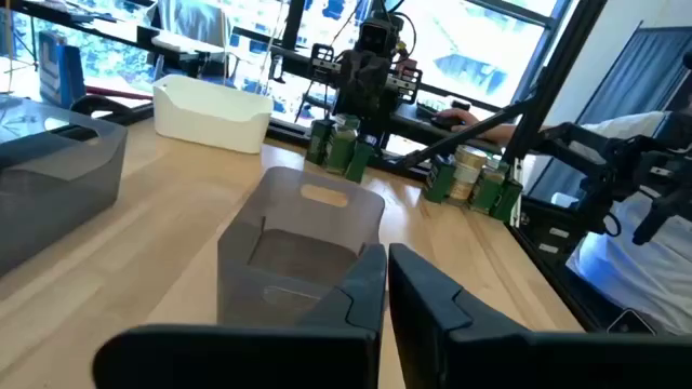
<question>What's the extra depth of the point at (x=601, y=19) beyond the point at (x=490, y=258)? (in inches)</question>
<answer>74.9 inches</answer>
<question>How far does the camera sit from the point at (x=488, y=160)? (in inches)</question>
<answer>26.5 inches</answer>
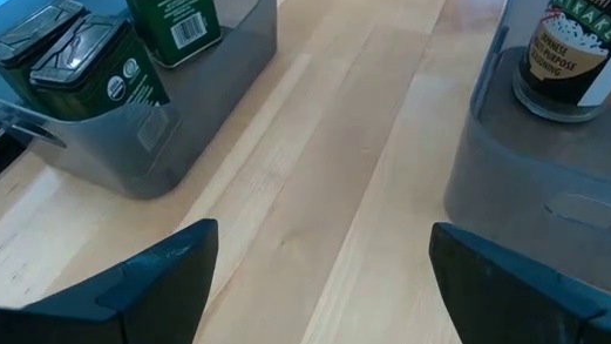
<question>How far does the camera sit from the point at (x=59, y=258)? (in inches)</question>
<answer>8.5 inches</answer>
